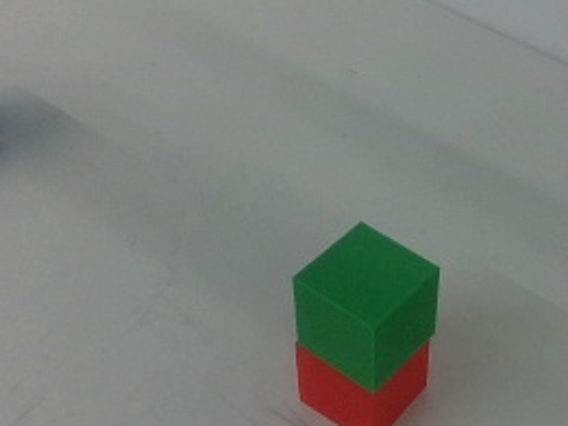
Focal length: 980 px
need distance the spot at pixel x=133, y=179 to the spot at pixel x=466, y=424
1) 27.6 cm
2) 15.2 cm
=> 1
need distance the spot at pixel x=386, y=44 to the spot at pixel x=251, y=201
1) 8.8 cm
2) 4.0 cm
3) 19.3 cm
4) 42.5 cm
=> 3
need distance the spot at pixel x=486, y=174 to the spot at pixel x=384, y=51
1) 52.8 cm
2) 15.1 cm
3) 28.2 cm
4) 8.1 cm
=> 2
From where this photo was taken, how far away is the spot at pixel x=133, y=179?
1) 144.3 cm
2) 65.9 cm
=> 2
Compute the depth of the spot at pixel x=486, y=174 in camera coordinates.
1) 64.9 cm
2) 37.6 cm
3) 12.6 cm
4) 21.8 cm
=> 1
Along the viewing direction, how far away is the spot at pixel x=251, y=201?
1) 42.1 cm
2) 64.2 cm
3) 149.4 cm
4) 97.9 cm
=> 2
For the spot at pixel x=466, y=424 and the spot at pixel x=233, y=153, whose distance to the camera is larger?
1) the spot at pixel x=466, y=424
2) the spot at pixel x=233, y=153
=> 2
